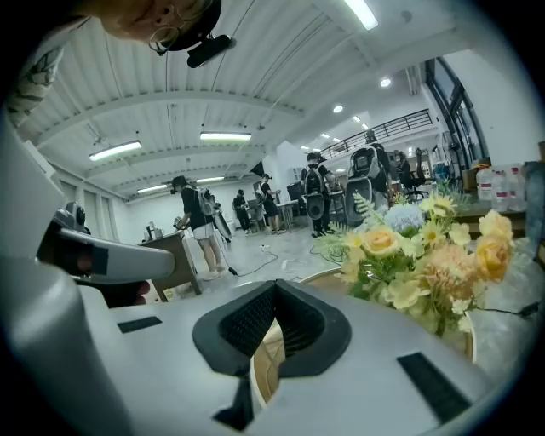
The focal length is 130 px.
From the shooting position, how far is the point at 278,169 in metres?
3.883

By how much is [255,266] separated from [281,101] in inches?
119.70

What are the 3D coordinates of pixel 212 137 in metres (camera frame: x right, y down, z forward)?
(-1.251, -1.638, 2.259)

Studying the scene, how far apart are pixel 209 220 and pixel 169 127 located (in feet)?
7.064

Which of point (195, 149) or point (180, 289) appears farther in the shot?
point (195, 149)

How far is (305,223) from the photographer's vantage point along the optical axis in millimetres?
3491

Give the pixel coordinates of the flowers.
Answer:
[416, 255]

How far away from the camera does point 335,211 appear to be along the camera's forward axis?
2346mm

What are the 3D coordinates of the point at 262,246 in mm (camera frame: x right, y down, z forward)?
(-200, 576, 2433)

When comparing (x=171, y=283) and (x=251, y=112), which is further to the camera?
(x=251, y=112)

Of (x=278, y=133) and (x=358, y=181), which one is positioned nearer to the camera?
(x=358, y=181)

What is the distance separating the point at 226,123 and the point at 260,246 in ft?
9.096

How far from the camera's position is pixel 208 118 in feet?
6.614

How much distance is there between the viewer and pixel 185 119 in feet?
5.882

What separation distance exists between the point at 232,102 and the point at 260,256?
8.511 ft

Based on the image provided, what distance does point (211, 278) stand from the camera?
1516 mm

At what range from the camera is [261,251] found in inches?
89.57

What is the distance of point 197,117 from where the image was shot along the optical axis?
186.8cm
